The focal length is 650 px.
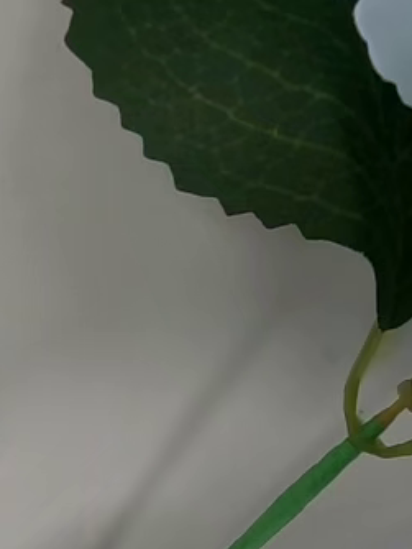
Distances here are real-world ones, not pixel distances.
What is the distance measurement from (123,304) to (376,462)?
0.067 meters

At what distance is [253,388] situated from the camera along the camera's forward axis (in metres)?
0.134

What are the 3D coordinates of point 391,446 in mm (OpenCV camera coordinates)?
(41, 38, 142)

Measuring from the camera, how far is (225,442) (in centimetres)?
13.5

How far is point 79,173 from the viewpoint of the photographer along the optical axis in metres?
0.121

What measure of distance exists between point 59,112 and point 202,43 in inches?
1.33

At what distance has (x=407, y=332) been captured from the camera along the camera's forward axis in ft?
0.453

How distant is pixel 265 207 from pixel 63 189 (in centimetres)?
4.6

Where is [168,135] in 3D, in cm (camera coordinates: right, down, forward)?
(-0.5, -2.0, 9.4)

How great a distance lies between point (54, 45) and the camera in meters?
0.117

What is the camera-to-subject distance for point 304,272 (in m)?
0.132

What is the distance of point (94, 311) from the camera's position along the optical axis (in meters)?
0.125

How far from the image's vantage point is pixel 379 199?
9.5 cm

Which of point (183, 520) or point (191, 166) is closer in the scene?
point (191, 166)

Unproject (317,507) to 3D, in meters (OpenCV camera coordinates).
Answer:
(0.025, 0.052, 0.142)

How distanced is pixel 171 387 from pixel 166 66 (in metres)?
0.063

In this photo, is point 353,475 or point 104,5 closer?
point 104,5

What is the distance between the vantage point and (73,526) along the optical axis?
13.2cm

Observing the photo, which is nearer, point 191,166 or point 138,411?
point 191,166
